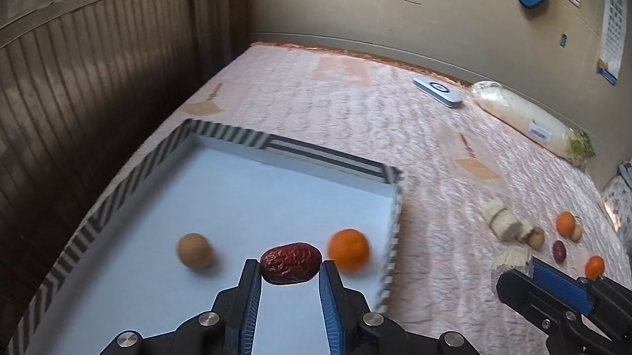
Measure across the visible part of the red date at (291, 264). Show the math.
Physical size ≈ 1.9 cm
Endpoints: (288, 244), (294, 283)
Size in pixels = √((294 - 288)² + (283 - 244)²) = 39 px
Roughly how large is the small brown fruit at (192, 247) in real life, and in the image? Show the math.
Physical size ≈ 2.7 cm
Endpoints: (185, 234), (203, 268)
Size in pixels = √((203 - 185)² + (268 - 234)²) = 38 px
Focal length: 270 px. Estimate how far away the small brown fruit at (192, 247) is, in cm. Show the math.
Distance from the camera = focal length · physical size / size in pixels = 270 · 2.7 / 38 = 19.2 cm
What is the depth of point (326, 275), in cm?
10.7
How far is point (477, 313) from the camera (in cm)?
17.2
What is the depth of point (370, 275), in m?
0.196
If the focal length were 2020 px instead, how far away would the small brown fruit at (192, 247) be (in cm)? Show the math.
Distance from the camera = focal length · physical size / size in pixels = 2020 · 2.7 / 38 = 143.5 cm
